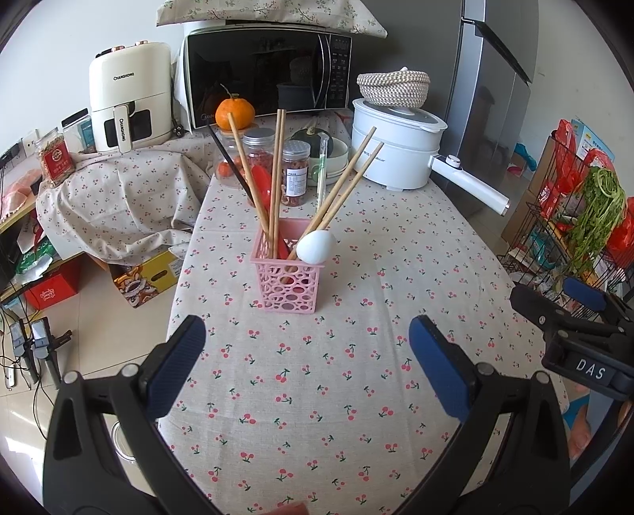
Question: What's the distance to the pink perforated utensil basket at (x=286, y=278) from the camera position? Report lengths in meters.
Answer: Close to 0.266 m.

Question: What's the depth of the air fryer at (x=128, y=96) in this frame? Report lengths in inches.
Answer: Roughly 14.5 in.

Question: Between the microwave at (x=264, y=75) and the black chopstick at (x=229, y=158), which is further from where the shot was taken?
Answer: My answer is the microwave.

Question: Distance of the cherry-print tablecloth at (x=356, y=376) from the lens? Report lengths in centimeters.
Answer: It's 25.0 cm away.

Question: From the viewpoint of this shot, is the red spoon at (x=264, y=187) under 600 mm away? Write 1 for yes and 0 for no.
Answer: 1

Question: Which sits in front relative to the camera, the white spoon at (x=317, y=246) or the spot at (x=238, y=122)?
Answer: The white spoon at (x=317, y=246) is nearer.

